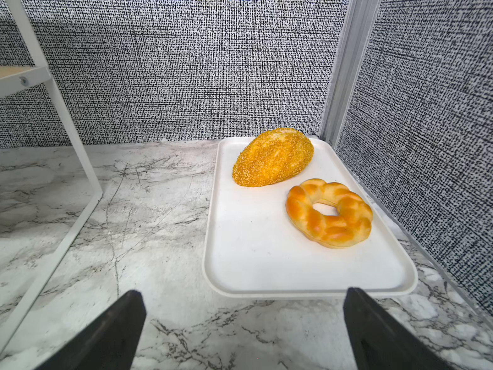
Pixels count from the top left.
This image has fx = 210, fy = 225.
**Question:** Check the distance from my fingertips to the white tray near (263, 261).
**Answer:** The gap between the jaw tips and the white tray near (263, 261) is about 14.4 centimeters.

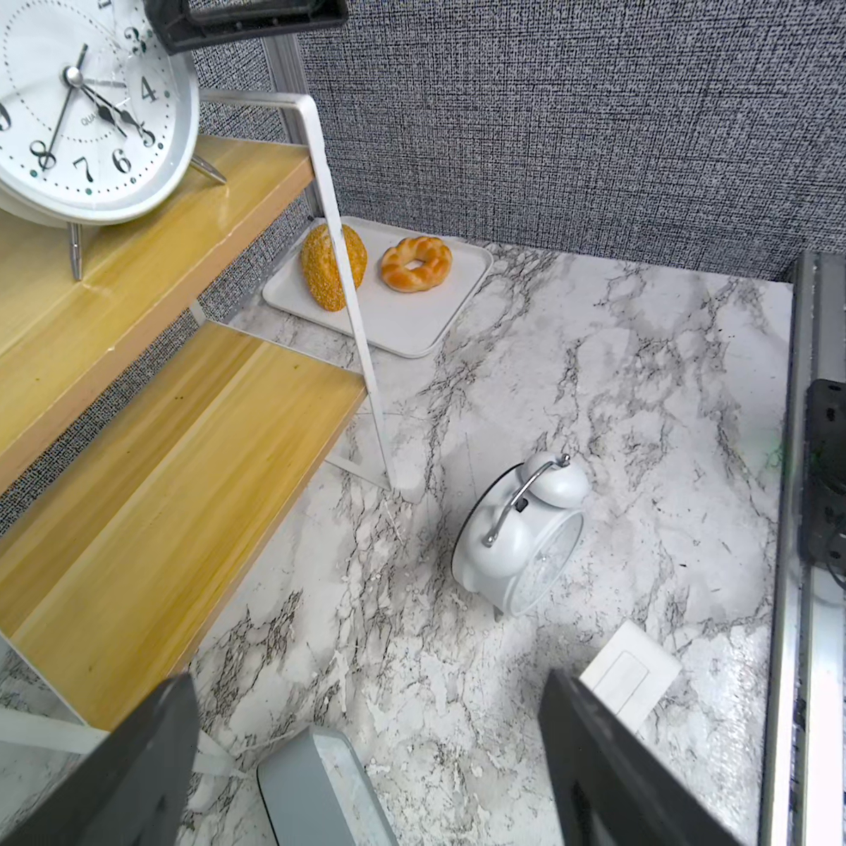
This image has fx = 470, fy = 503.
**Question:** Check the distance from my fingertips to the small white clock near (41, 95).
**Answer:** The gap between the jaw tips and the small white clock near (41, 95) is about 23.6 centimeters.

